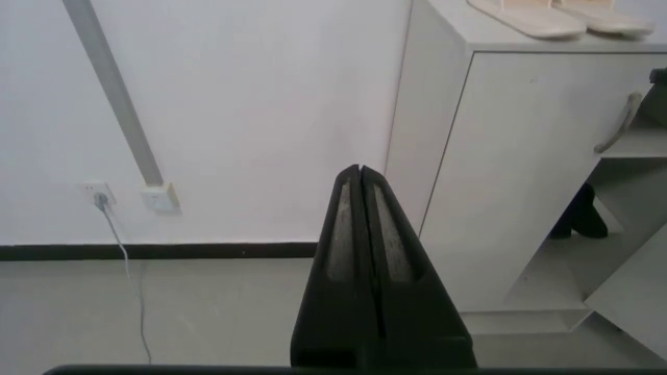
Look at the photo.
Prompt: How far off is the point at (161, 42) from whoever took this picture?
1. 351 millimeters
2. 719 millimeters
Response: 2.

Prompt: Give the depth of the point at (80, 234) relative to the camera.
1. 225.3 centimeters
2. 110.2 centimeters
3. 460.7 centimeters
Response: 2.

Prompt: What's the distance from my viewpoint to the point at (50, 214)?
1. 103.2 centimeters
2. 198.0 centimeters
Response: 1.

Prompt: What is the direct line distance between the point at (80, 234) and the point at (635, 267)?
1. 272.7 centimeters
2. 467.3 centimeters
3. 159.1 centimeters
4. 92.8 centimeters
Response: 3.

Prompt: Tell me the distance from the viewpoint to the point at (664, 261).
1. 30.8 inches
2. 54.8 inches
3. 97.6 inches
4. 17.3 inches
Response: 1.

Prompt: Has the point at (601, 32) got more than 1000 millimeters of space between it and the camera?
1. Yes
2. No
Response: 2.

